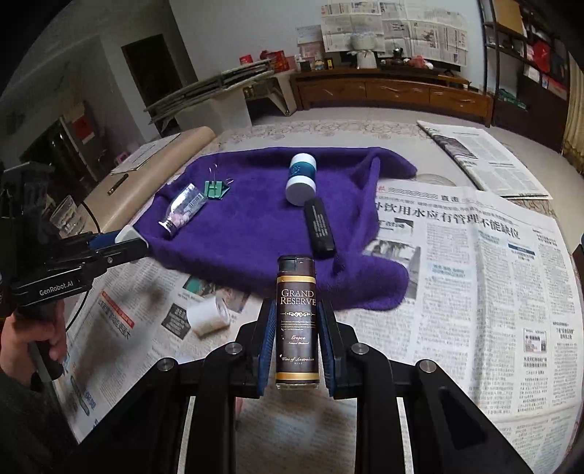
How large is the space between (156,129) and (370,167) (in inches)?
156.09

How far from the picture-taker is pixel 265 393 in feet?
0.49

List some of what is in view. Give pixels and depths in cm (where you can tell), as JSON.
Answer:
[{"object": "drinking glass", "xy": [68, 219]}, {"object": "towel", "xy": [256, 233], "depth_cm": 25.7}, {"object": "white roll", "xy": [210, 315], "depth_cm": 17.6}]

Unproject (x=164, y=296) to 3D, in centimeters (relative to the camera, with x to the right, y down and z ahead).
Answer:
(-15.6, 5.6, 23.1)

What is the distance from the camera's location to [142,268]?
0.27m

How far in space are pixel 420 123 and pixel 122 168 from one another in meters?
0.86

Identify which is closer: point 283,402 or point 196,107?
point 283,402

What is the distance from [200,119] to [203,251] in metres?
1.58

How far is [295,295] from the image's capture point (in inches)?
4.58

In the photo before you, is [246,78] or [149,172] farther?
[246,78]

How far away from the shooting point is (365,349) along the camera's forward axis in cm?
7.3

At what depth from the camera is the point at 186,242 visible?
0.28 m

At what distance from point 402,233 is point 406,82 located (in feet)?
6.23

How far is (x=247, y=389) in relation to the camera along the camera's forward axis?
6.0 centimetres

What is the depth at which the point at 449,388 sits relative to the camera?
0.05 m

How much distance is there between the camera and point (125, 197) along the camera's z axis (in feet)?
1.27

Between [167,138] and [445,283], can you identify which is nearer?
[445,283]

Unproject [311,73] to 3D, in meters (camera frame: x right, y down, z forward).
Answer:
(0.138, -1.552, 1.545)
